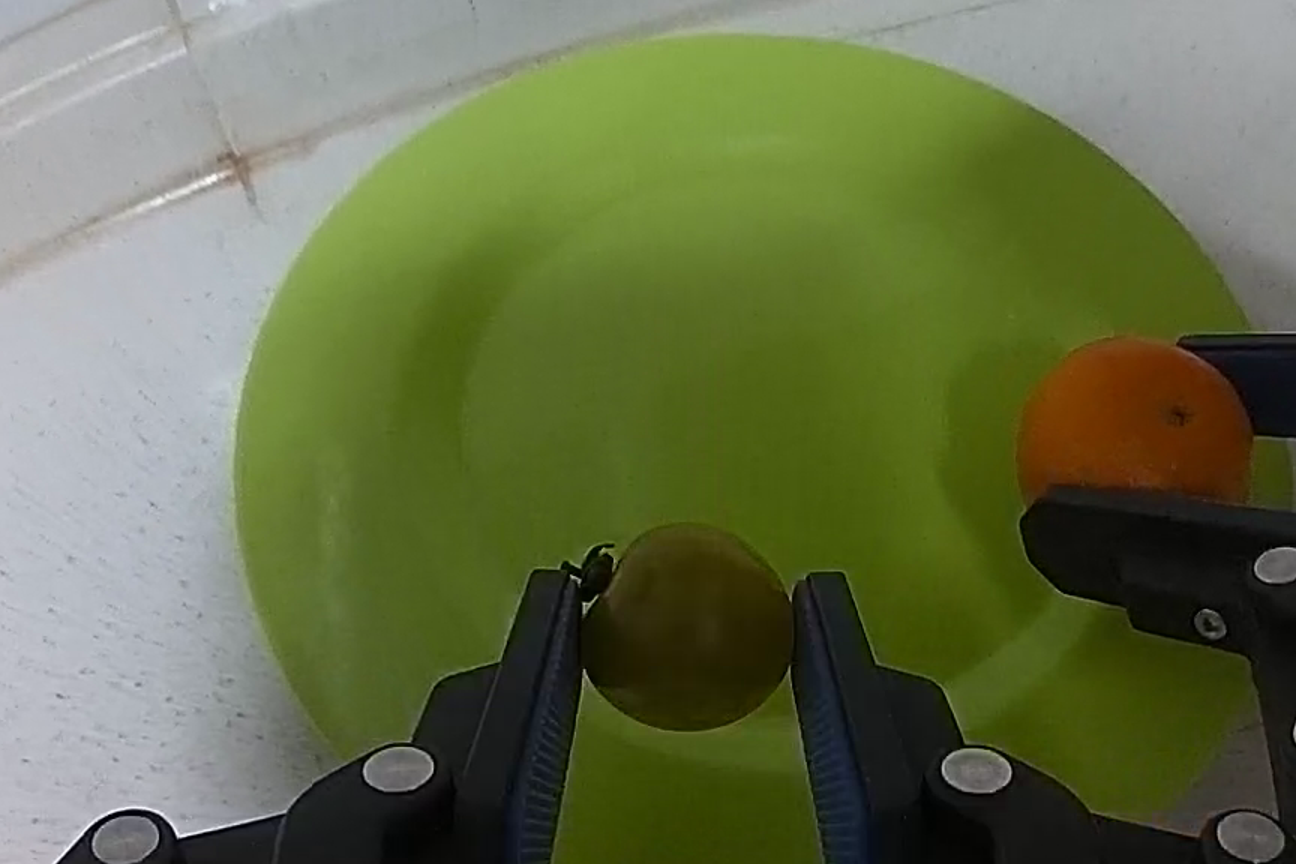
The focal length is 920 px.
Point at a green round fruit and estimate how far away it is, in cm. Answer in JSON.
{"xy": [692, 629], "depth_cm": 10.2}
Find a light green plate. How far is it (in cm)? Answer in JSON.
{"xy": [767, 290], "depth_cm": 20.6}
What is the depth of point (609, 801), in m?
0.13
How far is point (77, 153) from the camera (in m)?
0.21
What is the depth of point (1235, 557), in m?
0.10
